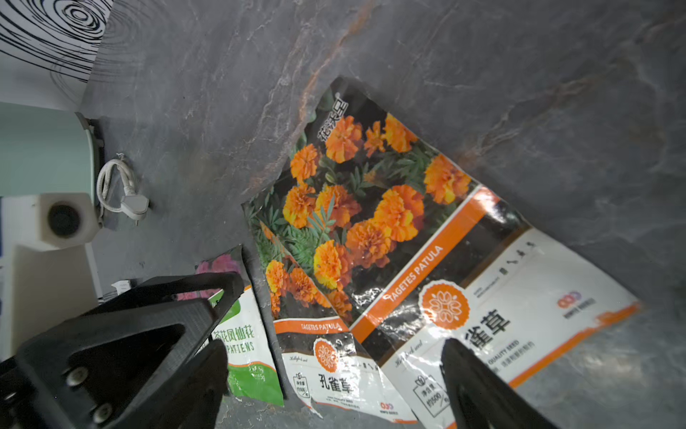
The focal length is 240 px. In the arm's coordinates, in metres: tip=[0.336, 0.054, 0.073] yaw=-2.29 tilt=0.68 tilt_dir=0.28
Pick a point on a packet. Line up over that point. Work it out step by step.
Packet: at (437, 265)
Going straight down, the gripper lands at: (391, 295)
Error right in the image ≈ 0.023 m
Error up in the image ≈ 0.020 m
Image right, in the arm's axes = (cos(yaw), sin(yaw)) = (cos(-2.29), sin(-2.29)) = (-0.659, -0.752)
Image up, in the arm's axes = (-sin(yaw), cos(yaw)) = (0.752, -0.659)
Move = error right · image right + error up · image up = 0.023 · (-0.659, -0.752) + 0.020 · (0.752, -0.659) = (0.000, -0.030) m
Goal = tip + move = (0.336, 0.054) + (0.000, -0.030) = (0.336, 0.024) m
Distance to move = √(0.000² + (-0.030)²) = 0.030 m
Lined up before the move (within 0.02 m)? 0.030 ≥ 0.02, so no
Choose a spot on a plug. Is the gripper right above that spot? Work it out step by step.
Plug: at (134, 203)
Going straight down, the gripper lands at: (391, 295)
Error right in the image ≈ -0.381 m
Error up in the image ≈ 0.032 m
Image right, in the arm's axes = (cos(yaw), sin(yaw)) = (cos(-2.29), sin(-2.29)) = (-0.659, -0.752)
Image up, in the arm's axes = (-sin(yaw), cos(yaw)) = (0.752, -0.659)
Move = error right · image right + error up · image up = -0.381 · (-0.659, -0.752) + 0.032 · (0.752, -0.659) = (0.275, 0.265) m
Goal = tip + move = (0.336, 0.054) + (0.275, 0.265) = (0.611, 0.319) m
Distance to move = √(0.275² + 0.265²) = 0.382 m
Lined up (within 0.02 m)? 0.382 ≥ 0.02, so no
